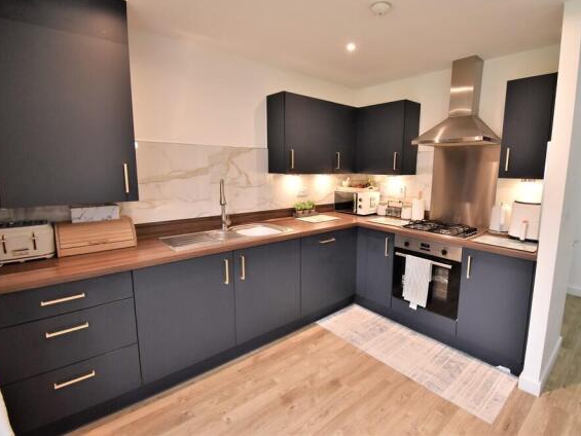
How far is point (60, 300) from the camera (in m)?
1.35
